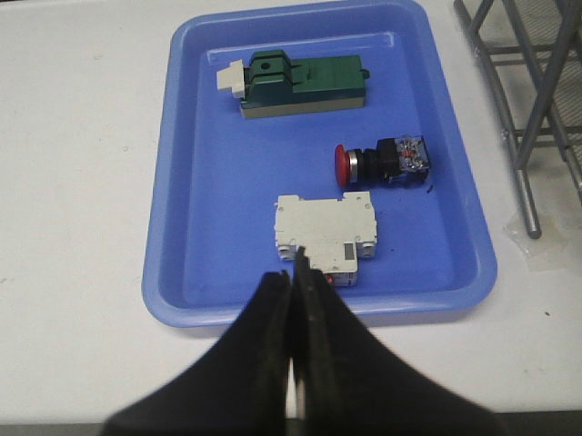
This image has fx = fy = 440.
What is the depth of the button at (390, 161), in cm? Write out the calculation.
True size ~ 7.8 cm
Edges: (335, 169), (428, 157)
Size in pixels = sqrt((428 - 335)**2 + (169 - 157)**2) = 94 px
Depth = focal length * true size / size in pixels = 440 * 7.8 / 94 = 36.5 cm
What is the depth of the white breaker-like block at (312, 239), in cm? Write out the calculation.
True size ~ 7.6 cm
Edges: (275, 242), (376, 236)
Size in pixels = sqrt((376 - 275)**2 + (242 - 236)**2) = 101 px
Depth = focal length * true size / size in pixels = 440 * 7.6 / 101 = 33.1 cm
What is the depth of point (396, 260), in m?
0.358
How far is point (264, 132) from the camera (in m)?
0.437
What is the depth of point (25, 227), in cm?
41.0
